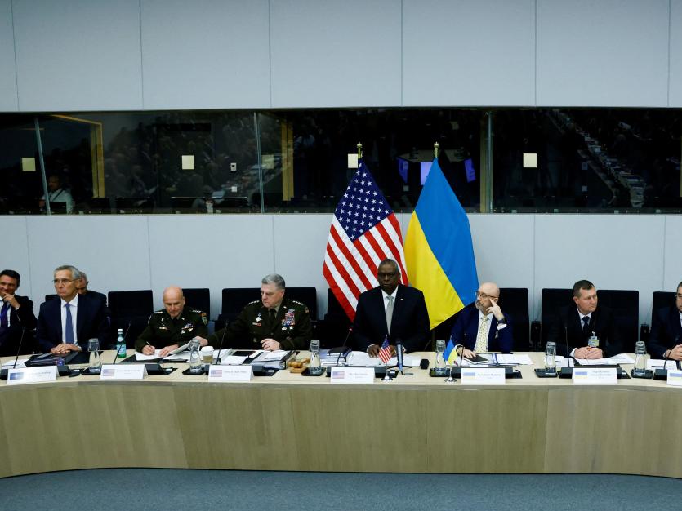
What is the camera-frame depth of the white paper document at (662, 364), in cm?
376.6
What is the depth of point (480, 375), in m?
3.508
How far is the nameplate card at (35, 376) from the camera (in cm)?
364.8
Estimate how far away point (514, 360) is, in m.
3.979
